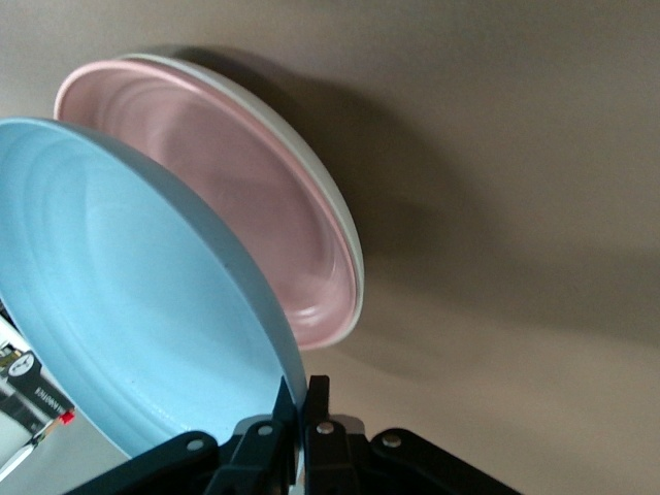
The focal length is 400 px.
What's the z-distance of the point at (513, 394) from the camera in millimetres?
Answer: 234 mm.
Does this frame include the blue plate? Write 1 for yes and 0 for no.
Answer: 1
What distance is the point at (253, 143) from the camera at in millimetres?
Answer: 192 mm.
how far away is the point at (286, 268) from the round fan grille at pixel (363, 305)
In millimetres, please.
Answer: Not in frame.
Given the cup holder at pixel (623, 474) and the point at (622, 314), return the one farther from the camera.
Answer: Cup holder not found.
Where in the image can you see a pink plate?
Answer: (238, 196)
